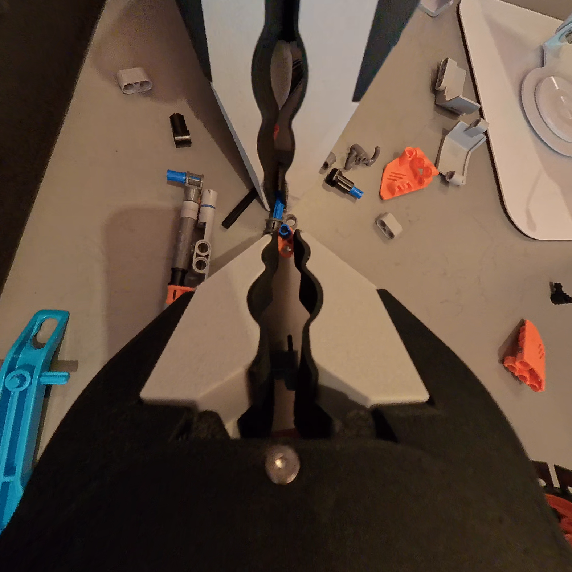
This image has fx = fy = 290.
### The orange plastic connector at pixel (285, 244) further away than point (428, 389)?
yes

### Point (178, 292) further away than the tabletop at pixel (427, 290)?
no

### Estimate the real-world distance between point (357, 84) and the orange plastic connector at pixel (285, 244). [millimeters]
Best guess: 76 mm.

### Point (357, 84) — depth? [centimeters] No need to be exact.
It's 10 cm away.

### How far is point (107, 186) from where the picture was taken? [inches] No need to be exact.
Somewhere near 5 in.

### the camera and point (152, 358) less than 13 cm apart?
yes

